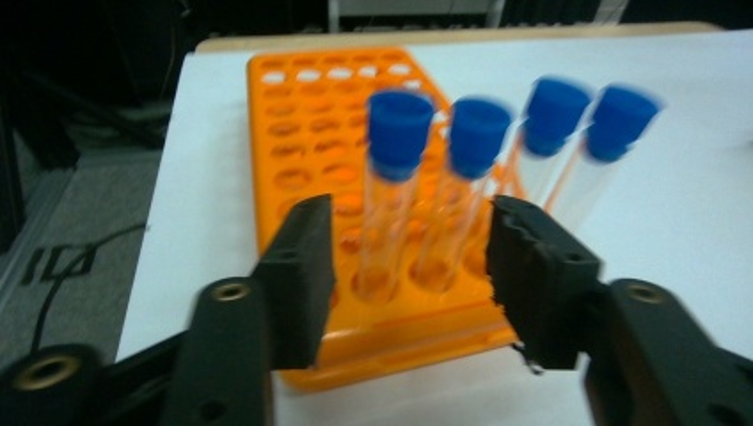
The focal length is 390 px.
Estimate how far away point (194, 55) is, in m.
0.386
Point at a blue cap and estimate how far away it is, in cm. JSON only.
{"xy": [482, 119], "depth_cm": 10.0}
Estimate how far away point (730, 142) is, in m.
0.326
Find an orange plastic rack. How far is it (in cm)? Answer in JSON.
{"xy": [311, 87], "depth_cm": 25.3}
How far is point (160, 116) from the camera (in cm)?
129.8
